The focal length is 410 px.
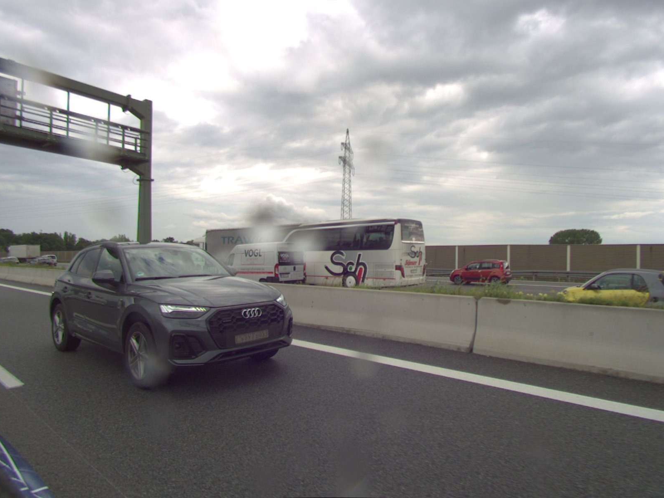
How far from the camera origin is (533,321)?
18.6ft

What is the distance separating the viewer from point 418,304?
6.86m

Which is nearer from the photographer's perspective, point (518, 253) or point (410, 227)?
point (410, 227)

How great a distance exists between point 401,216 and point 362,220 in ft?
7.29

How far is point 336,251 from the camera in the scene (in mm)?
21320

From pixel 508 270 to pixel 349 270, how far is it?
9708 millimetres

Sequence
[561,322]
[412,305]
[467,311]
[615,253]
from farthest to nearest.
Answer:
[615,253] → [412,305] → [467,311] → [561,322]

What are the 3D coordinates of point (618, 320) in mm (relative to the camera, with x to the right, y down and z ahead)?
(3503, 850, 5038)

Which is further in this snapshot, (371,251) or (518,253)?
(518,253)

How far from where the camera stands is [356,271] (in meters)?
20.5

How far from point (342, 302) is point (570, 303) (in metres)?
3.86

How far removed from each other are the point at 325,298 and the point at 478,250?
35860mm

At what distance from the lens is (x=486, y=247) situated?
40.6 m

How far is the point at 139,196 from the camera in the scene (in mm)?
18720

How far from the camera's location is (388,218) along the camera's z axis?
19.5 meters

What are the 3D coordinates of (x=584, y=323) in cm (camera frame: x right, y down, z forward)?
(324, 93, 529)

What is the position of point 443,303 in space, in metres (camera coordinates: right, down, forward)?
(1.77, 0.84, 6.55)

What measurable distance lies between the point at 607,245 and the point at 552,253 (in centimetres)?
418

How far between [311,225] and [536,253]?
82.4 feet

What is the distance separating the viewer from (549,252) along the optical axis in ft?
123

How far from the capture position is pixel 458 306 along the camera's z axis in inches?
250

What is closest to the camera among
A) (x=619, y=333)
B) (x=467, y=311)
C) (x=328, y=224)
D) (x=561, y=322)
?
(x=619, y=333)

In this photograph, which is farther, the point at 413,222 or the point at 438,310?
the point at 413,222
